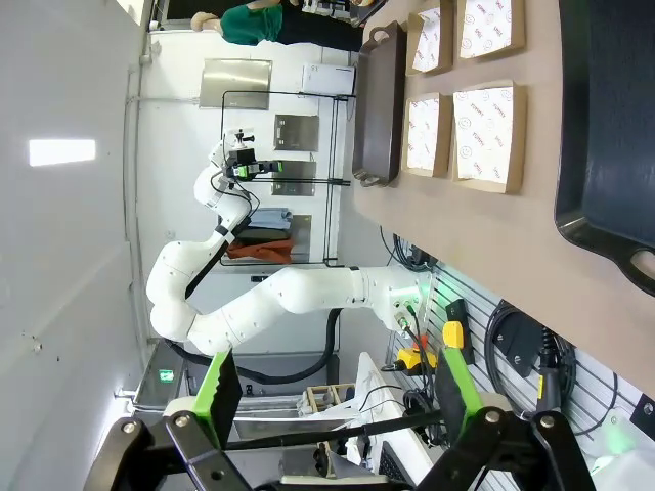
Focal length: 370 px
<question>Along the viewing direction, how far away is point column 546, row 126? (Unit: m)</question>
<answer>It's 0.365 m away.</answer>
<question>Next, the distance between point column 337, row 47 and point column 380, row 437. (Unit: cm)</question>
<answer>Roughly 279.6 cm in a straight line.</answer>
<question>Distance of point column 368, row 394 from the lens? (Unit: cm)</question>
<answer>It's about 113.4 cm away.</answer>
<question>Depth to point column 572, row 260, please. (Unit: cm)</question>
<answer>I'd say 33.7 cm.</answer>
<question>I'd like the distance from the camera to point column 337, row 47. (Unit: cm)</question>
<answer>Roughly 270.9 cm.</answer>
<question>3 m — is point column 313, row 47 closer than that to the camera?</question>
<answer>Nope</answer>
